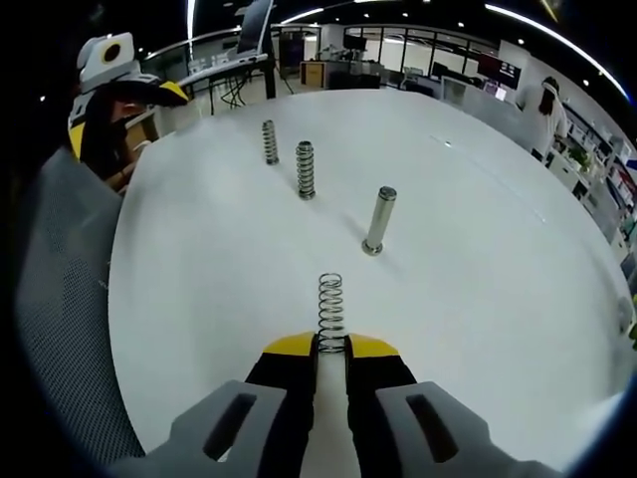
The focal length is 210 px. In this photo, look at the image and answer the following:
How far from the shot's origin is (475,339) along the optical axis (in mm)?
121

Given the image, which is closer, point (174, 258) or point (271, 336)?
point (271, 336)

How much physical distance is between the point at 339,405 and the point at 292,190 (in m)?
0.200

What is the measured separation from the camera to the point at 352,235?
0.182 metres

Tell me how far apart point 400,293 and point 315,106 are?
0.494 metres

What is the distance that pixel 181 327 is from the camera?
12.2 cm

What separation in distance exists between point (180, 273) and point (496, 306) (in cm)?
27.8

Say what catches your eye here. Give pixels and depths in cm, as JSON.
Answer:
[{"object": "bare pin", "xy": [377, 220], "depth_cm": 14.3}, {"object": "desk", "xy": [478, 259], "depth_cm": 16.8}]

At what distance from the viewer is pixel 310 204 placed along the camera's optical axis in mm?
205

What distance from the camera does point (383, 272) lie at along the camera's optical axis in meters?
0.159

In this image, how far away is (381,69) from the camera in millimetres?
3839

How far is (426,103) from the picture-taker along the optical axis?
0.632 metres

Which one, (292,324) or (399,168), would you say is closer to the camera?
(292,324)

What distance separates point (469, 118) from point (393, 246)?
0.857 m

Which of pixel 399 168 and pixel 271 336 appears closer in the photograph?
pixel 271 336

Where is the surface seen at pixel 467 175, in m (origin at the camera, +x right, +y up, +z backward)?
(0.220, 0.107, -0.268)

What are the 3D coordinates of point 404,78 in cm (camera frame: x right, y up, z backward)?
(185.3, 397.5, -366.9)

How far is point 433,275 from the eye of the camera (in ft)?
0.515
